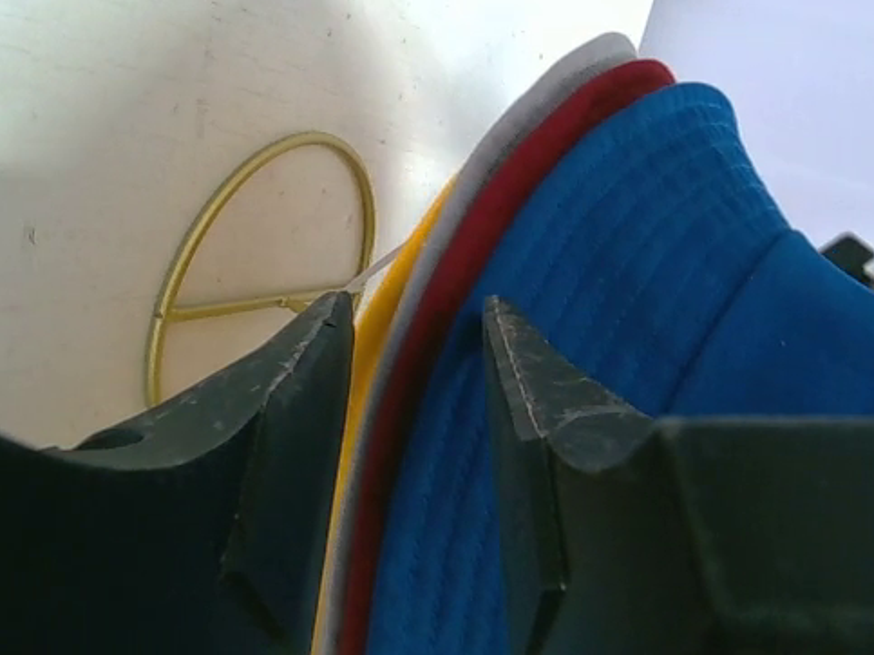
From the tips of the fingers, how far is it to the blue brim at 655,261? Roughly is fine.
The blue brim at 655,261 is 6 centimeters away.

